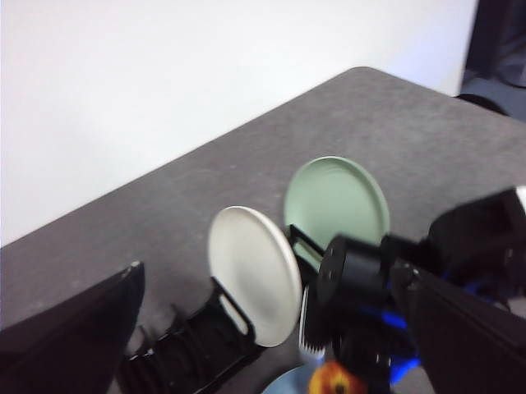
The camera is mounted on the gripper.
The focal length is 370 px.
- offset from gripper axis to the cream-white plate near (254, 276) (inches): 0.9 left, 9.2 down
- the apple left/right of gripper: right
- gripper approach distance the apple (inches): 5.9
- the cream-white plate offset from the fingertips along pointing direction (inches): 14.4
- Cam view up-or-down from the gripper's centerline for the apple: down
